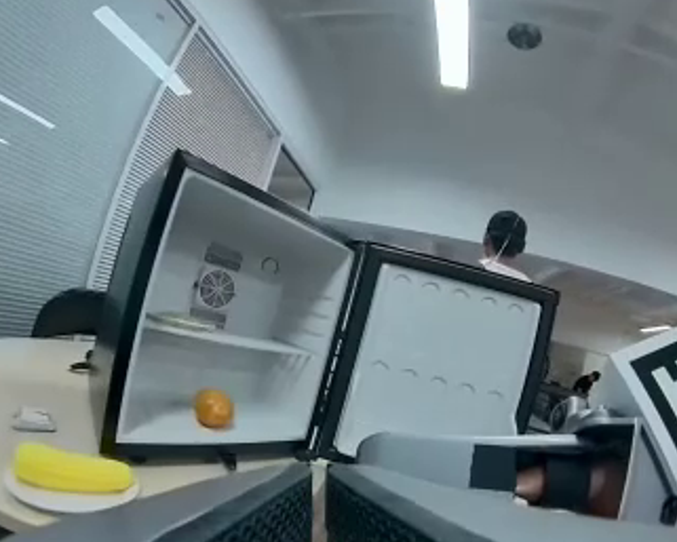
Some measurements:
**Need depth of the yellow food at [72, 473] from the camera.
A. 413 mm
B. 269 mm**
B. 269 mm

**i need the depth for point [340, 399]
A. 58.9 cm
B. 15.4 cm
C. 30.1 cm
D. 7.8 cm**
A. 58.9 cm

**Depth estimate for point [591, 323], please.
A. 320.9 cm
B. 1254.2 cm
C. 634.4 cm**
A. 320.9 cm

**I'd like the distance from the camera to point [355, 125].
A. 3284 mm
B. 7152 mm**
A. 3284 mm

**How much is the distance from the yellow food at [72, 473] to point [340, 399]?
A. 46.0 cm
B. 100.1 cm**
A. 46.0 cm

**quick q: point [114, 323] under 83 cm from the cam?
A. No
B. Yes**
B. Yes

